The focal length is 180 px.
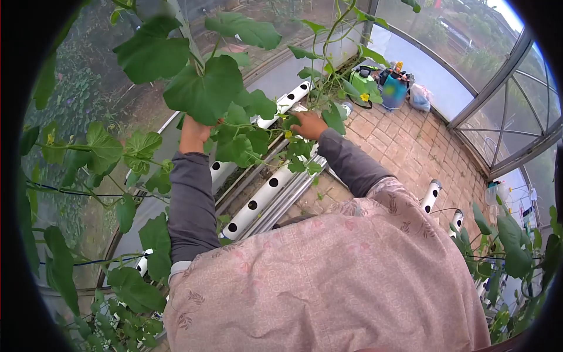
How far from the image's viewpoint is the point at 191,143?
31.7cm

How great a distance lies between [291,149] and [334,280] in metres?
0.520

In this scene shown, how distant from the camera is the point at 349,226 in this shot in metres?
0.247

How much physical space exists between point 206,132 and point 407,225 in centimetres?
43.7

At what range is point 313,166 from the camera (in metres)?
0.752

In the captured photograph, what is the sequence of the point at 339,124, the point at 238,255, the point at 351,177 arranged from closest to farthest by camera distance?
the point at 238,255 → the point at 351,177 → the point at 339,124

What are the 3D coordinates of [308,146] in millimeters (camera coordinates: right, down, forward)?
(60, -153, 771)

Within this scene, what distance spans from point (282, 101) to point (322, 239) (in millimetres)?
905

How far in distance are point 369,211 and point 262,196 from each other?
0.630 metres

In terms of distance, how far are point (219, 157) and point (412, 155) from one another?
1.616 meters

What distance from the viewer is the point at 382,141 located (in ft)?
4.763

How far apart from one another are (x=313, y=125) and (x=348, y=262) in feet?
1.271

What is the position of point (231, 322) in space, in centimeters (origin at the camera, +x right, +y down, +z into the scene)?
(-7.3, 16.5, 15.4)

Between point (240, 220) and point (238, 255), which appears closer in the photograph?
point (238, 255)

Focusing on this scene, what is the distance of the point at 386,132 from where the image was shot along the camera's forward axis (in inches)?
58.35

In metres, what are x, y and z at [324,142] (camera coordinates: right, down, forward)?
(0.078, -0.103, 0.459)

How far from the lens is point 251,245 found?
0.846 ft

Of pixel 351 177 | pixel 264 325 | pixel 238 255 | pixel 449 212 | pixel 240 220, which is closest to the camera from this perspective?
pixel 264 325

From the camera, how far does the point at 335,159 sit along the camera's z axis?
44.2cm

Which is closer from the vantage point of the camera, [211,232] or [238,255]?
[238,255]

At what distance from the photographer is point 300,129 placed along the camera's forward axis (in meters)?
0.514

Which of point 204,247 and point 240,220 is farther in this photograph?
point 240,220

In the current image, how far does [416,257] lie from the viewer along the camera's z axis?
167 mm
